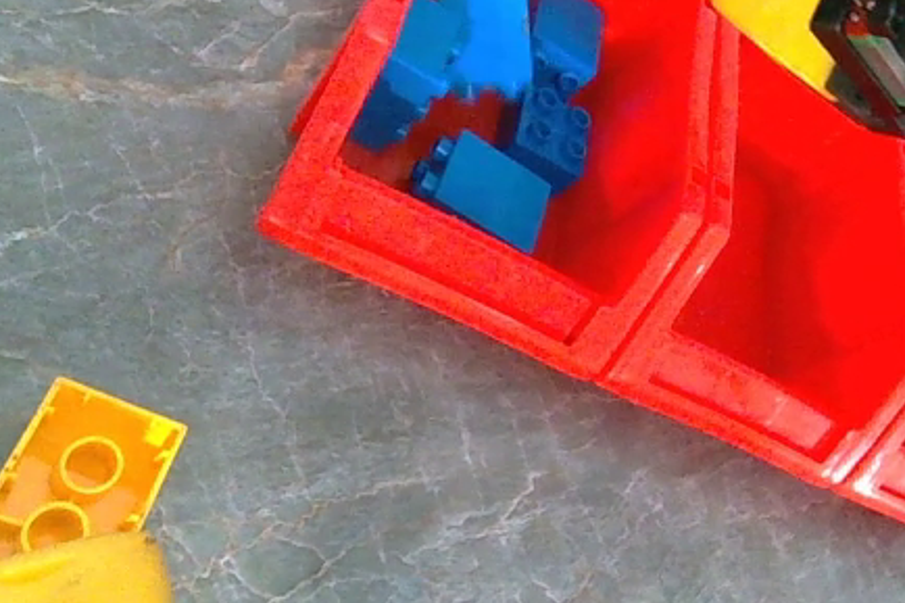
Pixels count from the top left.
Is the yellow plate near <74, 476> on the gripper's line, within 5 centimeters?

no

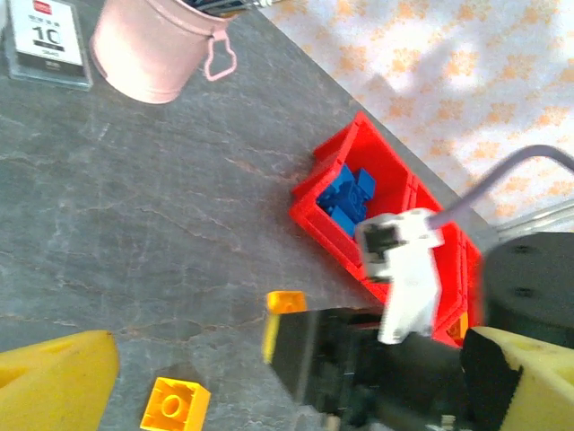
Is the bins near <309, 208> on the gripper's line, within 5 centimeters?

no

